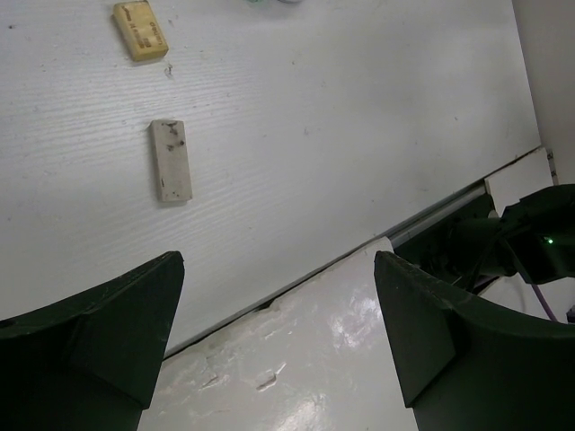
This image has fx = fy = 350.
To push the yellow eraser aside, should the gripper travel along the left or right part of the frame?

left

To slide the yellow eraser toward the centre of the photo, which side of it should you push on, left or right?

left

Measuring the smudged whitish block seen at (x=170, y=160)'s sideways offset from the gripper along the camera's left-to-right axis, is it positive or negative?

negative

